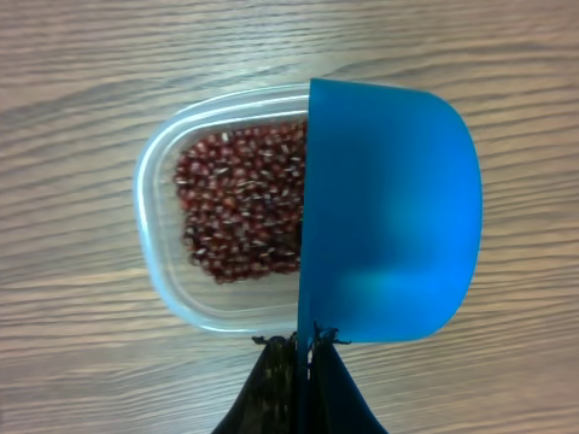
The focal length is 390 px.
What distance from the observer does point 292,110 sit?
7.29 inches

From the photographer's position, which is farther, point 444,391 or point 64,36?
point 444,391

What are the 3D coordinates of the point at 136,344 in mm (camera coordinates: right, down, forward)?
(-106, 89, 278)

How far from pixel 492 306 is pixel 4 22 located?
37.0 cm

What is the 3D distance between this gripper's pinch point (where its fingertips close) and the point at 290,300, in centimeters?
17.9

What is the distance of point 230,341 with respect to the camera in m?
0.282

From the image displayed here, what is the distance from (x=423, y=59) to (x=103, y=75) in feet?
0.659

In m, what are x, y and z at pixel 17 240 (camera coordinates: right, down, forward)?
(-0.174, 0.015, 0.260)

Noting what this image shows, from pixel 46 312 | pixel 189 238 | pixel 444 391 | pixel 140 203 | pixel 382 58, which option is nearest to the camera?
pixel 140 203

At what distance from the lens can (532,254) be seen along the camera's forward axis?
280mm

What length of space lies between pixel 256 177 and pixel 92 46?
0.128 m

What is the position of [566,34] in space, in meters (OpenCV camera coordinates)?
(0.185, -0.122, 0.249)

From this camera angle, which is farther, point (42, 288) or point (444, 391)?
point (444, 391)

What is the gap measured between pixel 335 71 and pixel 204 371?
227 millimetres

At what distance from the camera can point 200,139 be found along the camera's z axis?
8.32 inches

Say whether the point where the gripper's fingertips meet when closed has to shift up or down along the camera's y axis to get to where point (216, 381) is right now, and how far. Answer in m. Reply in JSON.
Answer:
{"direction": "down", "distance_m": 0.085}

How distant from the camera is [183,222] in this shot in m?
0.226

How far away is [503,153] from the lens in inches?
10.38

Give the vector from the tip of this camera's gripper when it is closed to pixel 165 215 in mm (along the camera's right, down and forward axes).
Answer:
(-76, -35, 134)

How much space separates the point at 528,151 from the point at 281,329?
0.210m

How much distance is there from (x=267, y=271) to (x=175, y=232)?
5.9cm

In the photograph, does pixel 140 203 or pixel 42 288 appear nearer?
pixel 140 203

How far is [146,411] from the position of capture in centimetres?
29.0

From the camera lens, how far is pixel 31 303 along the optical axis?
26.9 cm

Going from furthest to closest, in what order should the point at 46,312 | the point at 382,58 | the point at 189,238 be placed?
the point at 46,312 → the point at 382,58 → the point at 189,238

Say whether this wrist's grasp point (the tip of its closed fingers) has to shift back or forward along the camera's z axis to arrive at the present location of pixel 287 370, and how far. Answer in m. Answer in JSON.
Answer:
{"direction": "back", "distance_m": 0.021}

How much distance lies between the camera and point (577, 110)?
0.260 meters
